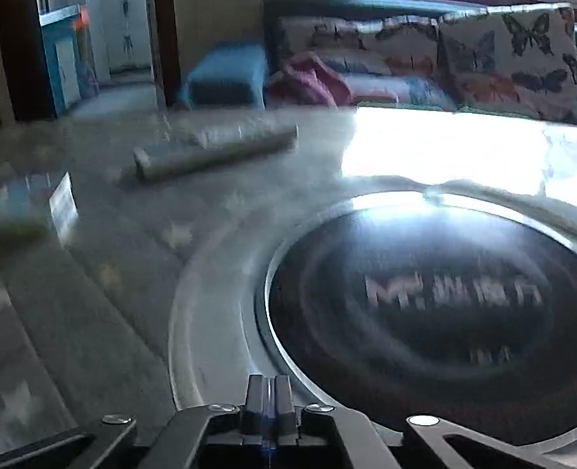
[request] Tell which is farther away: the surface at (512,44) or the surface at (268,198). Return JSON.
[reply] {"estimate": "surface at (512,44)"}
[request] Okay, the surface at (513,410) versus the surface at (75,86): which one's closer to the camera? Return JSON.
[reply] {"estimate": "surface at (513,410)"}
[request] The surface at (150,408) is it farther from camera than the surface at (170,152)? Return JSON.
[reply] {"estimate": false}
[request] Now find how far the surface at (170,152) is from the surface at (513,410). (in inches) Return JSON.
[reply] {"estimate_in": 14.3}
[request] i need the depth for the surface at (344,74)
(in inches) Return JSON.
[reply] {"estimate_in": 64.2}
